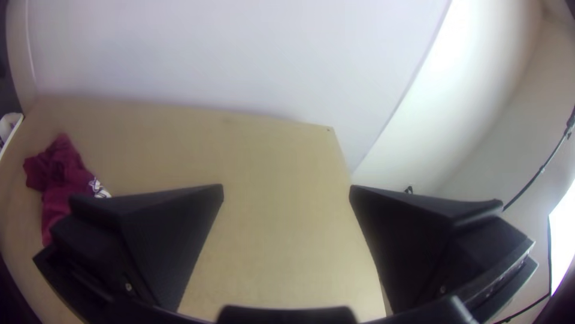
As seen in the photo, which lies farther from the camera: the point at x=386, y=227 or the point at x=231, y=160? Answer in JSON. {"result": "point at x=231, y=160"}
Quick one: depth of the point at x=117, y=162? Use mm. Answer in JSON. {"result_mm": 341}
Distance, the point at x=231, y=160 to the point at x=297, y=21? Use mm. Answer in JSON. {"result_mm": 408}
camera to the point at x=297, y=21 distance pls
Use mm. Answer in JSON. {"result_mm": 510}
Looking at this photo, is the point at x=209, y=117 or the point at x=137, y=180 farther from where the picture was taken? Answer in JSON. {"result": "point at x=209, y=117"}
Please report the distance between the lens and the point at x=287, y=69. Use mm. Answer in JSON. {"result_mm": 613}
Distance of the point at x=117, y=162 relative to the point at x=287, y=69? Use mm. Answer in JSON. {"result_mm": 538}
